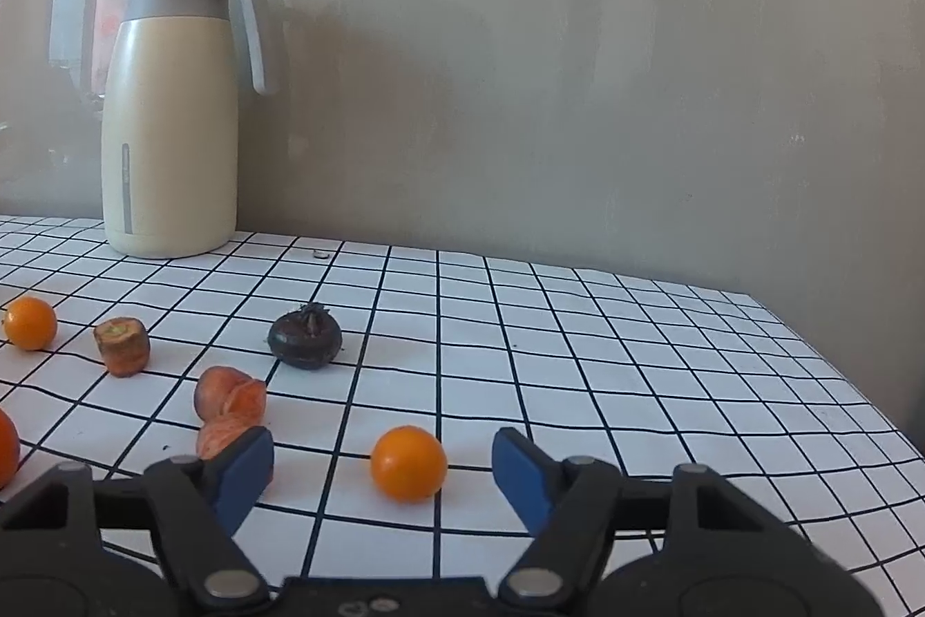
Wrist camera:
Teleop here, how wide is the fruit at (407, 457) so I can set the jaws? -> About 0.03m
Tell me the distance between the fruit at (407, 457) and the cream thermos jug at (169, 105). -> About 0.35m
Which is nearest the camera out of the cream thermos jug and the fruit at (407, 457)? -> The fruit
